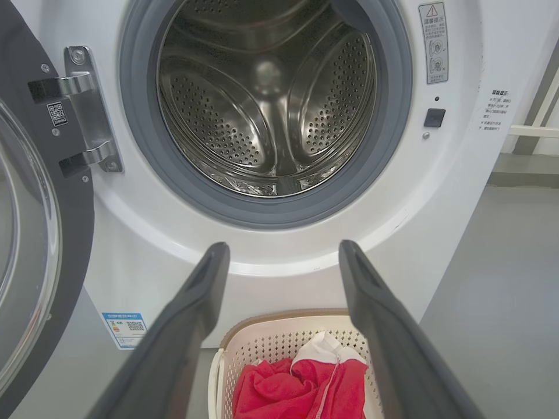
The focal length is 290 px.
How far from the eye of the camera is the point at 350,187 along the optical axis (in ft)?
1.35

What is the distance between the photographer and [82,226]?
1.013 ft

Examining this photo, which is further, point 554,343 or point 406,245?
point 554,343

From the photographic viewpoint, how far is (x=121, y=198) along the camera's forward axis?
39.9 cm

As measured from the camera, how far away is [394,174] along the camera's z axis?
15.55 inches

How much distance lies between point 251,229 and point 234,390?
0.842 feet

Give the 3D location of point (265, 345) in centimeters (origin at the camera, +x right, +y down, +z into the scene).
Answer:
(-2.5, 24.9, 50.2)

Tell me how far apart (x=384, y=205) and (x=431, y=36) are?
215 mm

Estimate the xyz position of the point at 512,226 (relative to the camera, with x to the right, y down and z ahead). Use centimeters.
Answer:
(95.7, 6.7, 111.9)

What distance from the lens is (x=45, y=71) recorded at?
0.26m

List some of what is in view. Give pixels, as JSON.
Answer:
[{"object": "drum", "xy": [265, 105]}]

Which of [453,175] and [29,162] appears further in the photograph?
[453,175]

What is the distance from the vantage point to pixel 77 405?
1.480ft

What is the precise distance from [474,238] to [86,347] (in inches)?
48.09

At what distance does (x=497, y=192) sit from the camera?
48.94 inches

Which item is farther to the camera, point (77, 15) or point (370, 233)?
point (370, 233)

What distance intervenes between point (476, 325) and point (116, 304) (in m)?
0.82

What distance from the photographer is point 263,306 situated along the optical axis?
51.9 centimetres
